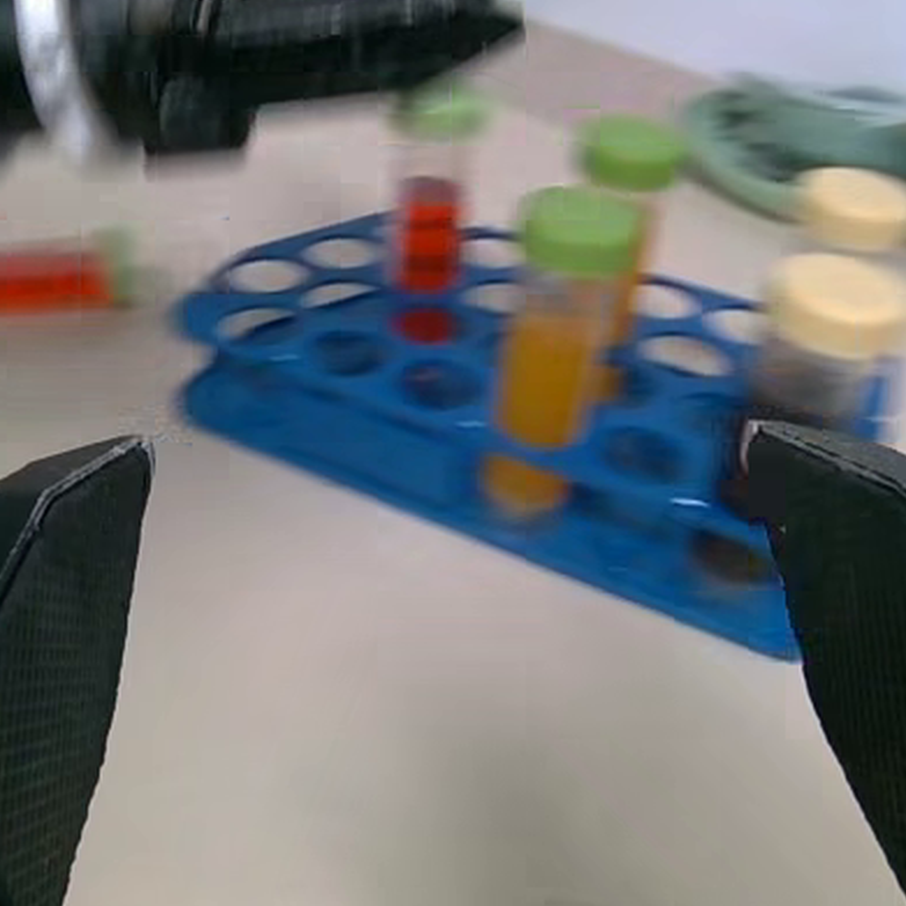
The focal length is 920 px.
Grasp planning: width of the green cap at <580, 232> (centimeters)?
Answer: 3.0 centimeters
